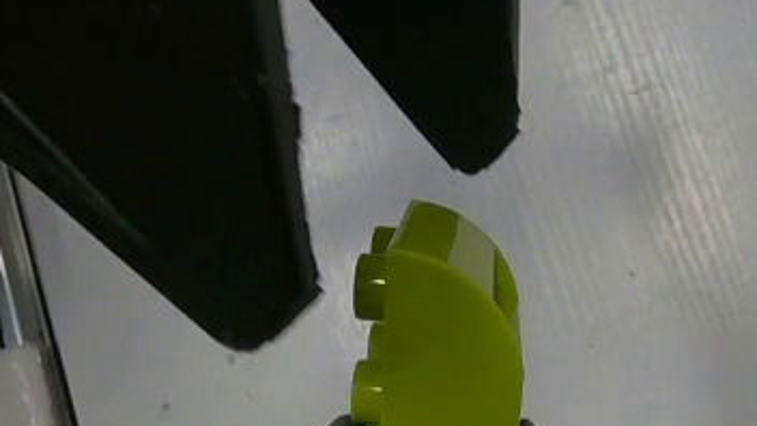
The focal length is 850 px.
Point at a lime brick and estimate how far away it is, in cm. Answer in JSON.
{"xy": [444, 358], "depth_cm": 11.5}
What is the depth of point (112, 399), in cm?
39.3
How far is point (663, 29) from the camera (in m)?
0.353
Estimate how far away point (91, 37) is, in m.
0.076
